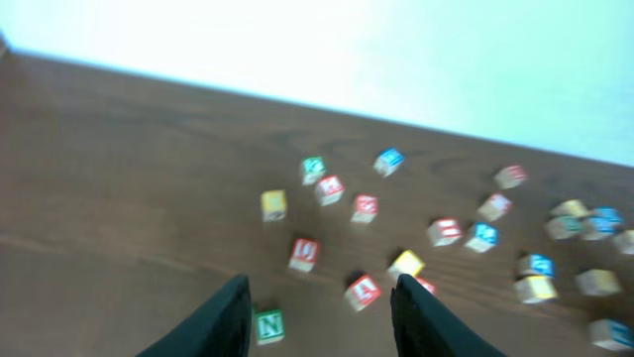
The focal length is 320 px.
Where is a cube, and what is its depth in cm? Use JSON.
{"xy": [364, 292], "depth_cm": 41.1}
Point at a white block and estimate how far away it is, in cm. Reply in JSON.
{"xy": [597, 282], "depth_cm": 48.0}
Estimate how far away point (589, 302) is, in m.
0.491
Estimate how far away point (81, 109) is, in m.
0.545
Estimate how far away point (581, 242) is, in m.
0.558
